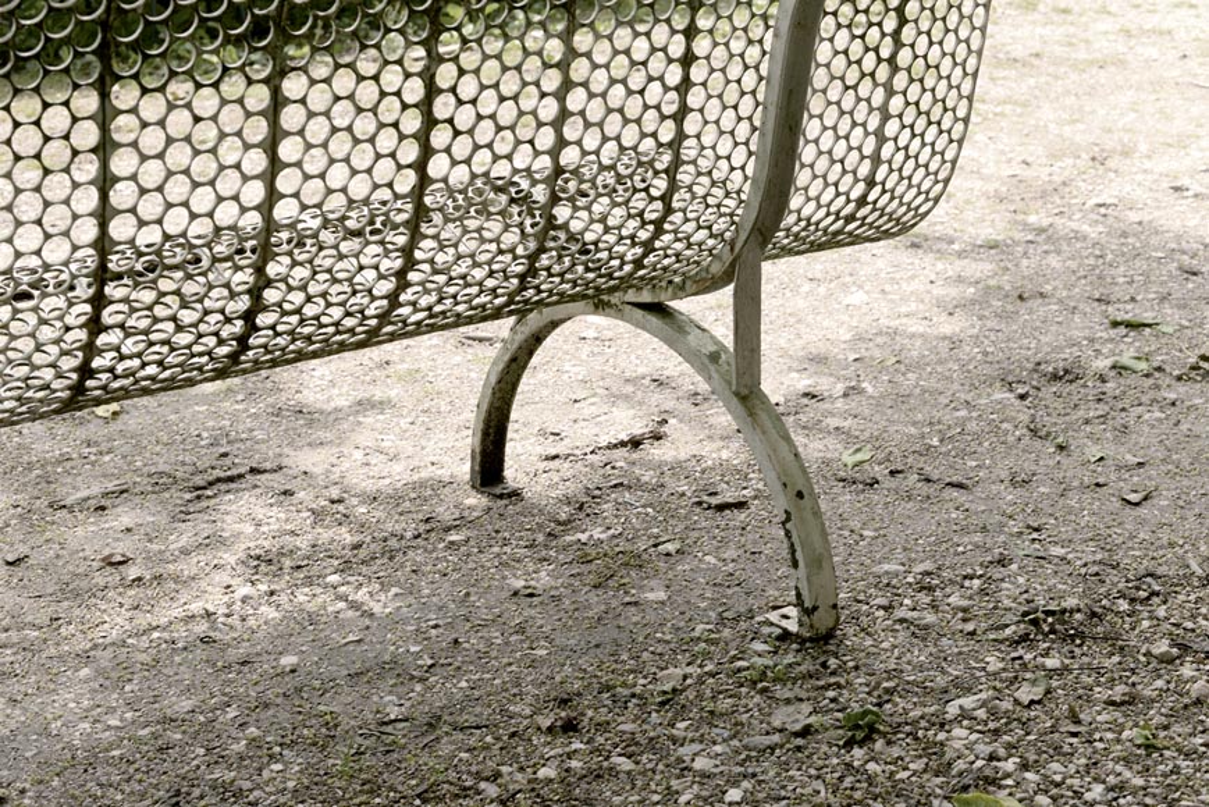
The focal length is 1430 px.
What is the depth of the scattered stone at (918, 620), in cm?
247.9
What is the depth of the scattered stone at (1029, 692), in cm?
227.0
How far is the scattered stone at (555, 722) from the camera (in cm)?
220.3
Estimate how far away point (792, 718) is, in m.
2.205
